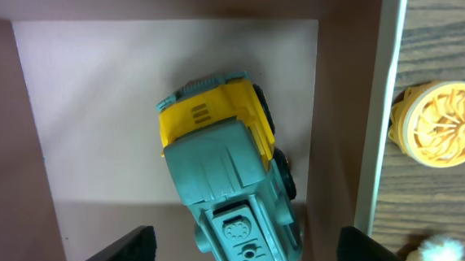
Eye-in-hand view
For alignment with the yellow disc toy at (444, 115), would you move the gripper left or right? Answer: Right, that's it.
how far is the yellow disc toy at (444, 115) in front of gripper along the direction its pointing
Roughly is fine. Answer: About 0.08 m.
